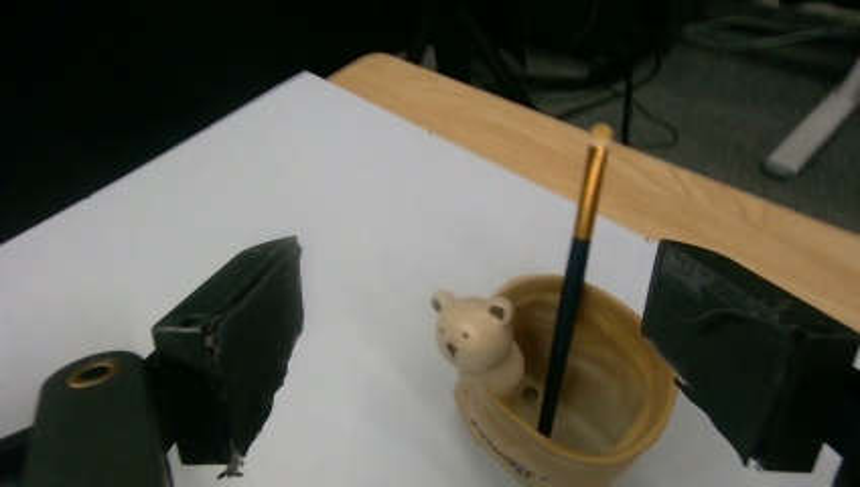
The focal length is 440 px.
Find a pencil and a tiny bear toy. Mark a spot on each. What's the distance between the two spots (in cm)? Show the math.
Pencil: at (575, 270), depth ≈ 16.2 cm
Tiny bear toy: at (475, 341), depth ≈ 14.6 cm
Gap across the image ≈ 4.4 cm
Depth gap = 16.2 - 14.6 = 1.6 cm
Total distance = sqrt(gap across the image^2 + depth gap^2) = sqrt(4.4^2 + 1.6^2) = 4.7 cm
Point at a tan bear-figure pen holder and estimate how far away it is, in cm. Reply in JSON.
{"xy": [617, 402], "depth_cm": 19.0}
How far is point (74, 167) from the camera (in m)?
0.654
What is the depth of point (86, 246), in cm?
35.8
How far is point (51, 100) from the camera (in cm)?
62.2
